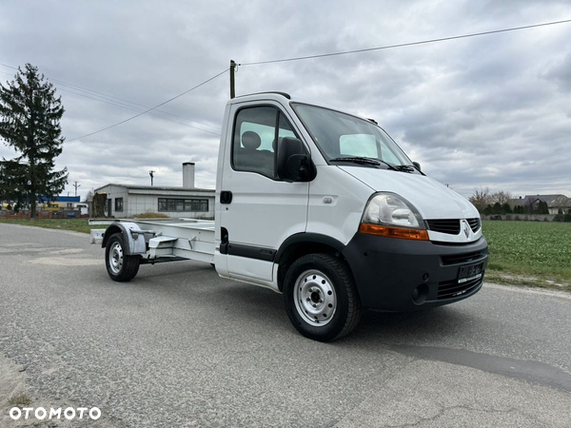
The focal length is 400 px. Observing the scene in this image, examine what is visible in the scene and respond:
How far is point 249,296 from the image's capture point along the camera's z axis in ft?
18.6

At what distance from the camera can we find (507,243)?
18.0 meters

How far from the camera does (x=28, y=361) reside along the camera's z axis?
3.22 m

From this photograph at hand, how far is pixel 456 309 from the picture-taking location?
499 cm

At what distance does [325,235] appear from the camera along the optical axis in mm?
3703

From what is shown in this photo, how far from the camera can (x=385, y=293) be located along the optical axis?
340 cm

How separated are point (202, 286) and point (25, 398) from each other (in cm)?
366

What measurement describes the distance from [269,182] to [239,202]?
1.76 feet

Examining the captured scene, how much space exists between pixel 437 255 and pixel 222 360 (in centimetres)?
201

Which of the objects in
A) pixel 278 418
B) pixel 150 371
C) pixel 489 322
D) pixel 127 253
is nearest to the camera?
pixel 278 418

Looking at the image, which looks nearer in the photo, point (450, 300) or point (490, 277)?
point (450, 300)

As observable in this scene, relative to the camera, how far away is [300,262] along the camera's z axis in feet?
12.7

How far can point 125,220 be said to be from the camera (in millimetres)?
6926

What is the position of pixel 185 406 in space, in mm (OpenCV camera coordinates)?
(-648, 1243, 2586)

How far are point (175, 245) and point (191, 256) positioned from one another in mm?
478

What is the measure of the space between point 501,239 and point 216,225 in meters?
20.3

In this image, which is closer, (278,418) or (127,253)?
(278,418)

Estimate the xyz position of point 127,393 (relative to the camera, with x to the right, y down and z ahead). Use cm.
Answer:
(-108, 123, 274)

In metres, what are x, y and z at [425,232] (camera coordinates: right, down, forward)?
(1.20, 0.16, 3.42)

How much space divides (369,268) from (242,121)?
7.75 ft

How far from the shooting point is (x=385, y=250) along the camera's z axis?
3.35 meters

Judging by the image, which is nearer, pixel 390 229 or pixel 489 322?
pixel 390 229

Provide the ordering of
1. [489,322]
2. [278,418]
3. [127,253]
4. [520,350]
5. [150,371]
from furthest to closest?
1. [127,253]
2. [489,322]
3. [520,350]
4. [150,371]
5. [278,418]
